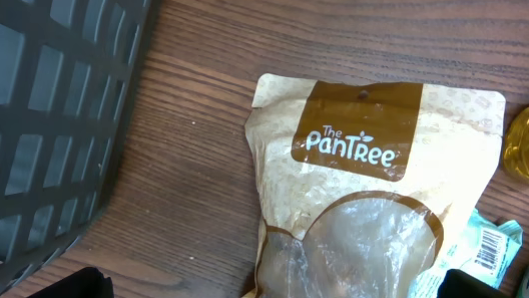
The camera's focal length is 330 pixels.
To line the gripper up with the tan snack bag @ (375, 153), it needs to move 6.7 cm to the right.
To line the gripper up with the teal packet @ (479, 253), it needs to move 14.5 cm to the right.
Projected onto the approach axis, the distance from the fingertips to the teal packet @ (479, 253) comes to 10.0 cm.
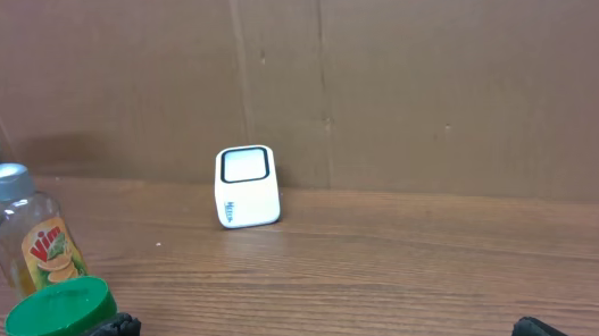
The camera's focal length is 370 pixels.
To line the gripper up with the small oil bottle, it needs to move 27.4 cm to the left.
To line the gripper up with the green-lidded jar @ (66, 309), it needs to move 19.8 cm to the left.
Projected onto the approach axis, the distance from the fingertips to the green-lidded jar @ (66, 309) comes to 13.8 cm.
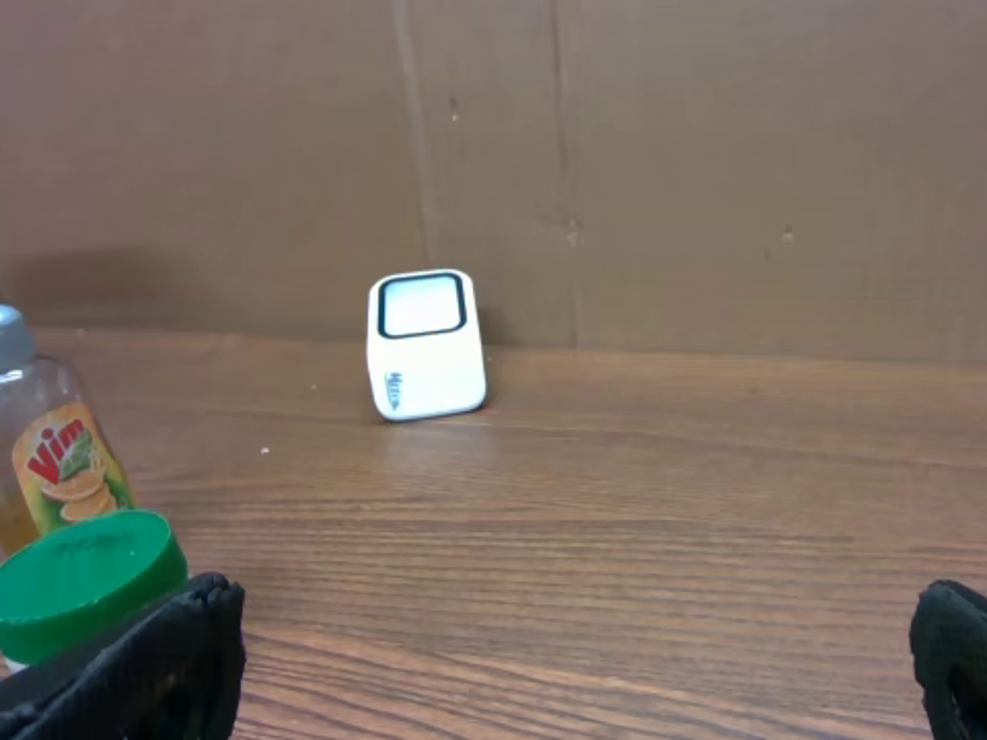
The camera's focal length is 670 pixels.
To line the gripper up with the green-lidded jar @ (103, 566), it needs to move 20.0 cm to the left.
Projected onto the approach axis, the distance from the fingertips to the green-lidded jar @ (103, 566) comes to 13.8 cm.
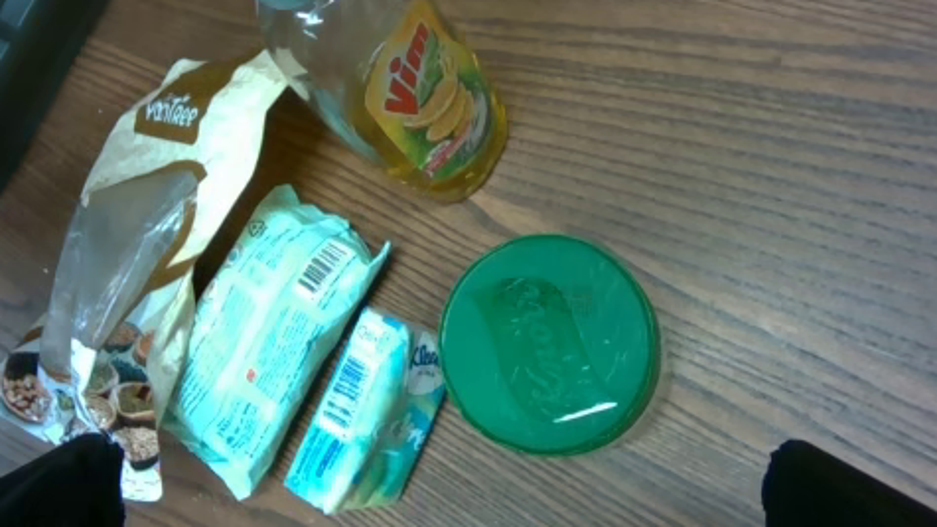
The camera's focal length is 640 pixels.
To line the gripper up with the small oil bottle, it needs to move 2.8 cm to the left.
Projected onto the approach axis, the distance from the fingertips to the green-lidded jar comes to 8.5 cm.
